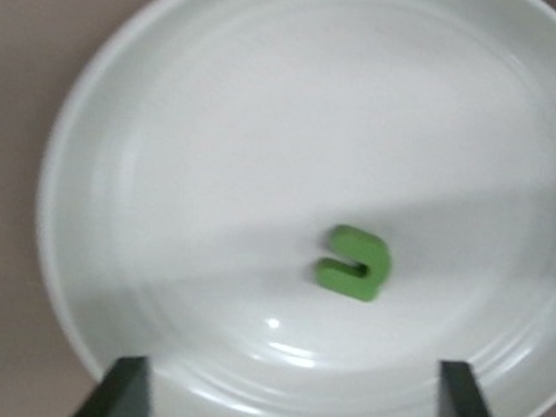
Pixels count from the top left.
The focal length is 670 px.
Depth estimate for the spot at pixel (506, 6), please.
Roughly 18.8 cm.

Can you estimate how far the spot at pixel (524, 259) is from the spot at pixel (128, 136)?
Roughly 14.5 cm in a straight line.

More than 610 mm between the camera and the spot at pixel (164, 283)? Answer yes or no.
No

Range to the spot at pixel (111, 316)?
It's about 24.5 cm away.

